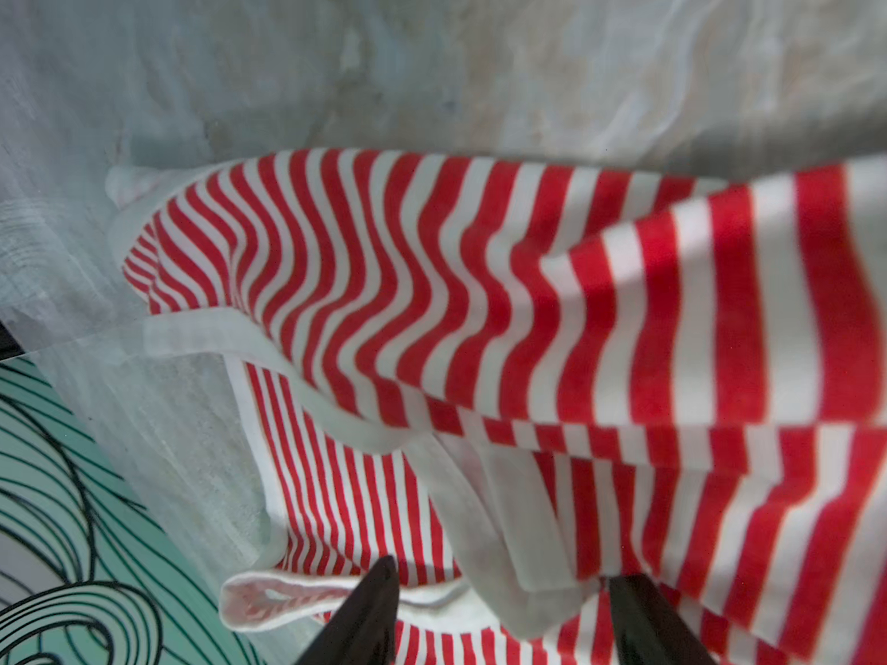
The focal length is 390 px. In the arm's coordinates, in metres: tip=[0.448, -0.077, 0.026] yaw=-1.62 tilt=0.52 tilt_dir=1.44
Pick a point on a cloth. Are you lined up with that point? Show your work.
Cloth: at (517, 287)
Spot straight below the gripper: (528, 521)
Offset right in the image ≈ 0.000 m
Offset up in the image ≈ 0.065 m
Image right, in the arm's axes = (cos(yaw), sin(yaw)) = (cos(-1.62), sin(-1.62)) = (-0.049, -0.999)
Image up, in the arm's axes = (-sin(yaw), cos(yaw)) = (0.999, -0.049)
Move = offset right * image right + offset up * image up = 0.000 * (-0.049, -0.999) + 0.065 * (0.999, -0.049) = (0.065, -0.003) m
Goal = tip + move = (0.448, -0.077) + (0.065, -0.003) = (0.513, -0.080) m
Distance to move = sqrt(0.065^2 + (-0.003)^2) = 0.065 m
Lined up (within 0.02 m)? 0.065 >= 0.02, so no
